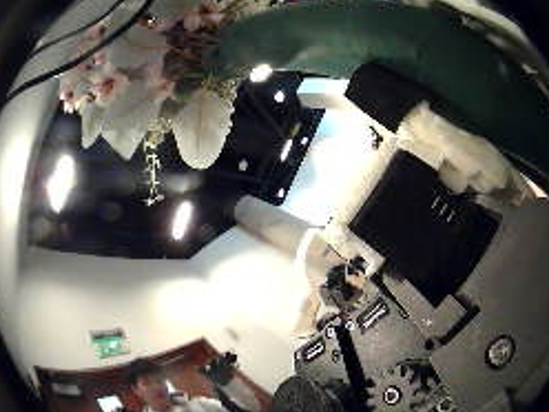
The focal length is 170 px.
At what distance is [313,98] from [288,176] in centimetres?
192.5

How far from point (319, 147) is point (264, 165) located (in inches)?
70.54

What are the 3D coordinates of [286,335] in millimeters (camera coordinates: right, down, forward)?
(128, 1534, 1638)

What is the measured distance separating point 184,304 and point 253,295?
924mm

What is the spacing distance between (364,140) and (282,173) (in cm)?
232.4

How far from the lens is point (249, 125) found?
2.975m

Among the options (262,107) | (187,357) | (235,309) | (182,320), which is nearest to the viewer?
(187,357)

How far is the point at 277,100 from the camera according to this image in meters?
3.211

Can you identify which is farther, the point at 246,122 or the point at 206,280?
the point at 246,122

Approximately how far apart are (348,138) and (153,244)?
15.951 feet

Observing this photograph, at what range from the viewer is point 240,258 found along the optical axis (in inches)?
107.38

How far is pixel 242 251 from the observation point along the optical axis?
2861mm

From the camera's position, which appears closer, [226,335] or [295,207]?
[226,335]

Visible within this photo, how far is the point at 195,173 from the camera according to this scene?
2.497m

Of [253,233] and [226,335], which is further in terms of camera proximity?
[253,233]

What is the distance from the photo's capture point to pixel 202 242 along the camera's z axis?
2950 millimetres

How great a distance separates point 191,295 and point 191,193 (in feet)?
5.008

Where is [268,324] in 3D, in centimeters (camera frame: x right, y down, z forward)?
(-8.5, 145.2, 176.0)

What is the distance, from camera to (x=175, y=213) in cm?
245.1

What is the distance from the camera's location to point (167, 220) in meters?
2.360

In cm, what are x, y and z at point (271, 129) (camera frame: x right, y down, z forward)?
(-8.3, -163.4, 341.9)

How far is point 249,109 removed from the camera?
2.847 metres

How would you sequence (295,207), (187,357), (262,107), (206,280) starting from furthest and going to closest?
(295,207) > (262,107) > (206,280) > (187,357)
